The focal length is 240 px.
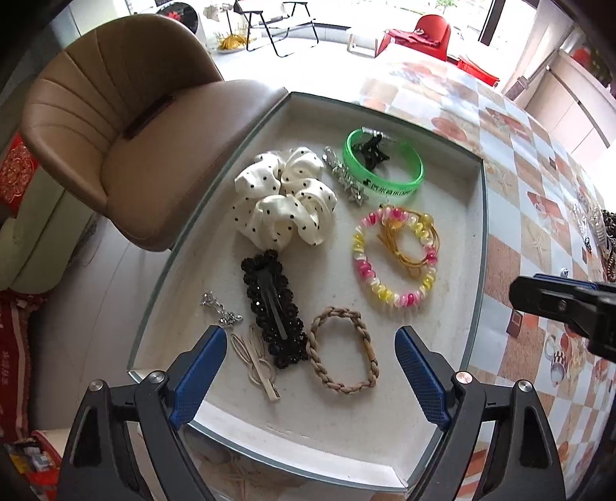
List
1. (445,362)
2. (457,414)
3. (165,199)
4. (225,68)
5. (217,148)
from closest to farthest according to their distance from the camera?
(457,414)
(445,362)
(165,199)
(217,148)
(225,68)

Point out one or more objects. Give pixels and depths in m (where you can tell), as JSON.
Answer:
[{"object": "black beaded hair clip", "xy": [273, 305], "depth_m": 0.156}, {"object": "yellow cord bracelet", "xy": [410, 247]}, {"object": "silver sparkly clip", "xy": [345, 181], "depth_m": 0.190}, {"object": "brown padded chair", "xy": [116, 127]}, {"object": "translucent green bangle", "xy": [385, 166]}]

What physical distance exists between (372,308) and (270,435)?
0.120 metres

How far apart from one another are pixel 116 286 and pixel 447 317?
110.3 cm

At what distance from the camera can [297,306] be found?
157mm

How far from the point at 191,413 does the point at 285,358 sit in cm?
8.8

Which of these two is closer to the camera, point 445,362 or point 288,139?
point 445,362

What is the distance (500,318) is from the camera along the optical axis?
0.533 ft

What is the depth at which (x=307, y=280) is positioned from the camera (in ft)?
0.560

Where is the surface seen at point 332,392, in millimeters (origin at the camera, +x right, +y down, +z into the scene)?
(15, 89, 147)

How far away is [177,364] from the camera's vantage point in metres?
0.075

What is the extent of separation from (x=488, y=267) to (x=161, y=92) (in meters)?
0.841

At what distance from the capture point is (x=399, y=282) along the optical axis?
170 millimetres

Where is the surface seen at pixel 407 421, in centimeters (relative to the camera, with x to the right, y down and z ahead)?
(7.2, 11.8, 13.8)

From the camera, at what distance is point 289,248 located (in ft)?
0.583

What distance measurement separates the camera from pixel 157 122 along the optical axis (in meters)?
0.424

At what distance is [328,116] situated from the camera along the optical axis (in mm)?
211

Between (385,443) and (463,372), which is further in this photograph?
(385,443)
